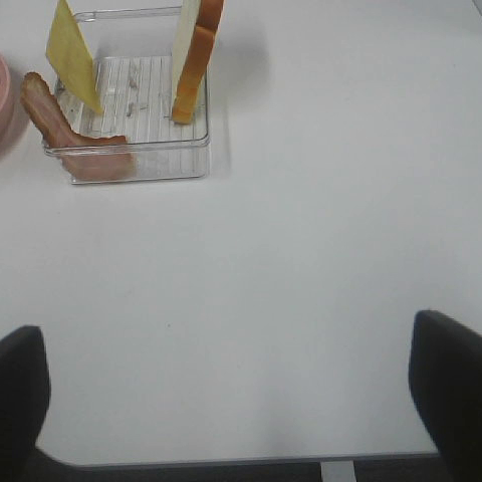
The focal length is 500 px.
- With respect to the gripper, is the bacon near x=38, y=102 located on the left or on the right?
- Left.
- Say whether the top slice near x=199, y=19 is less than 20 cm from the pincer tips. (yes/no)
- No.
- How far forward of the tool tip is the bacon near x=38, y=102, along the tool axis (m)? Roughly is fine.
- 0.30 m.
